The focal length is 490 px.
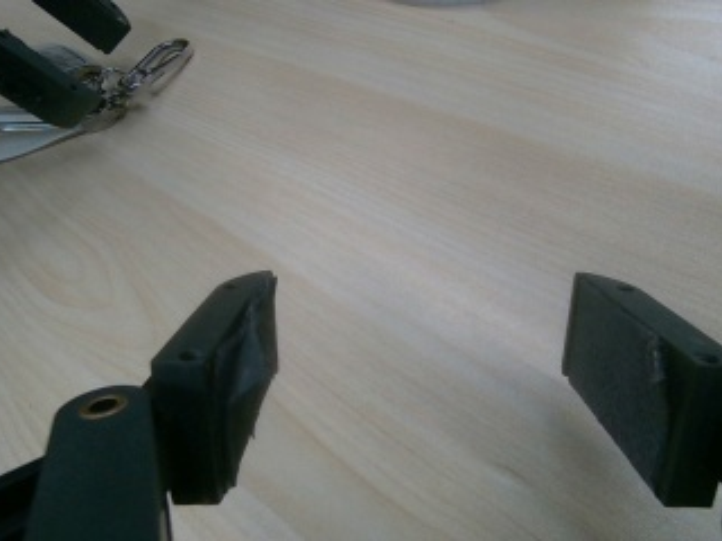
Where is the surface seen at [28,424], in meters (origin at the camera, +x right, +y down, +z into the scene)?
(-0.116, 0.054, 0.173)

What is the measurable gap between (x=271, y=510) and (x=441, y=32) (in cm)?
19.1

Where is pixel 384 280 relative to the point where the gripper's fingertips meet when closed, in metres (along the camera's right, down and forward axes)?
(-0.005, -0.003, 0.046)

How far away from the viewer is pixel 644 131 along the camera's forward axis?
0.512 feet

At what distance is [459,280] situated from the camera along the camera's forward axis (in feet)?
0.495

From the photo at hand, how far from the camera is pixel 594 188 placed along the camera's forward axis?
0.152m

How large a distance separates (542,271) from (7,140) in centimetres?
25.9

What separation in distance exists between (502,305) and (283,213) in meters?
0.088

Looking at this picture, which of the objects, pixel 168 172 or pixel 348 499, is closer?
pixel 348 499

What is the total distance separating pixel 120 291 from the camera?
7.49 inches

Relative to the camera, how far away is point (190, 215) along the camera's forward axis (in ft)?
0.653

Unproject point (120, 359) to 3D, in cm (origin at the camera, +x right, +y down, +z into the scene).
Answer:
(-8.4, 3.1, 17.5)

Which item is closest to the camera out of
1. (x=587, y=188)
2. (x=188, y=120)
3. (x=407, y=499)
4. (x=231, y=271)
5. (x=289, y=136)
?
(x=407, y=499)

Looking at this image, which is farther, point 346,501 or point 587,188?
point 587,188

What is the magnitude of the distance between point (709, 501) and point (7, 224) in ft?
0.901

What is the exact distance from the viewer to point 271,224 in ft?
0.603

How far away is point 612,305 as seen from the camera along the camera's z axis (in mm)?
83

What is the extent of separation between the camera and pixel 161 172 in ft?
0.711

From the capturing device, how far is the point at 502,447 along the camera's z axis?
126 millimetres

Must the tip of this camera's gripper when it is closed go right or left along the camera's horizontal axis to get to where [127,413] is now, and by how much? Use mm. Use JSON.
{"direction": "left", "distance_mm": 43}

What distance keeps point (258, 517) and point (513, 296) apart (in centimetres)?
9.5

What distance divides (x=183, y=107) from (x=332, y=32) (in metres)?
0.079

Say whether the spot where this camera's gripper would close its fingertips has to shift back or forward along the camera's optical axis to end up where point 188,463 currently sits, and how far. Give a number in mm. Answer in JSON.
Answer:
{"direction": "back", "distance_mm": 42}

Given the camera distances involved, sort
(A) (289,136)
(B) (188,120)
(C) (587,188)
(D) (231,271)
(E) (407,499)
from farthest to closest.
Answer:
1. (B) (188,120)
2. (A) (289,136)
3. (D) (231,271)
4. (C) (587,188)
5. (E) (407,499)

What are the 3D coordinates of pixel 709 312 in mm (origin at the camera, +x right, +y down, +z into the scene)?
(92, 11, 126)

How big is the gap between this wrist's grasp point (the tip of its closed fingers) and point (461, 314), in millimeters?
39
